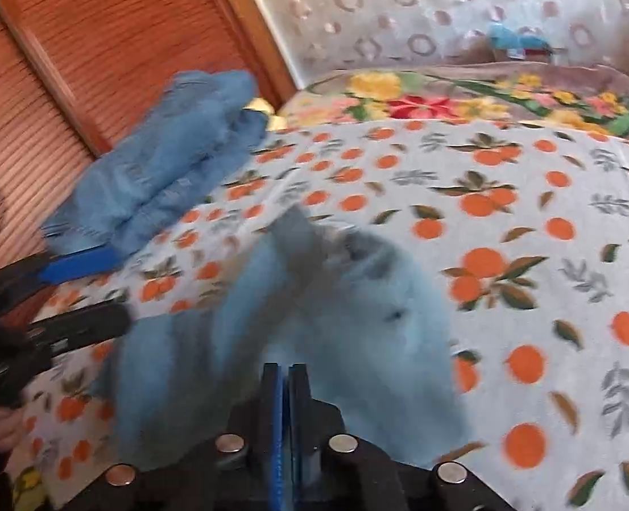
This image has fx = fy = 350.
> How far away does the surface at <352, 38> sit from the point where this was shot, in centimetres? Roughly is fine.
181 centimetres
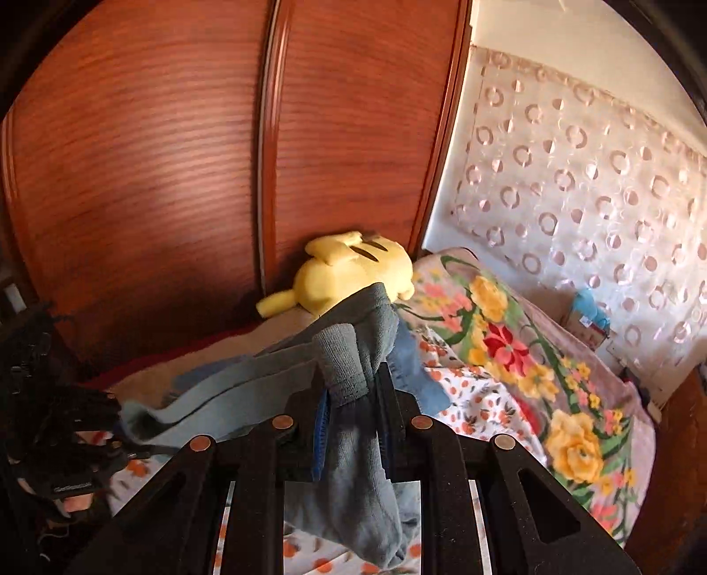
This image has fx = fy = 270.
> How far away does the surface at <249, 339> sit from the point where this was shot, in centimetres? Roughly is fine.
68 centimetres
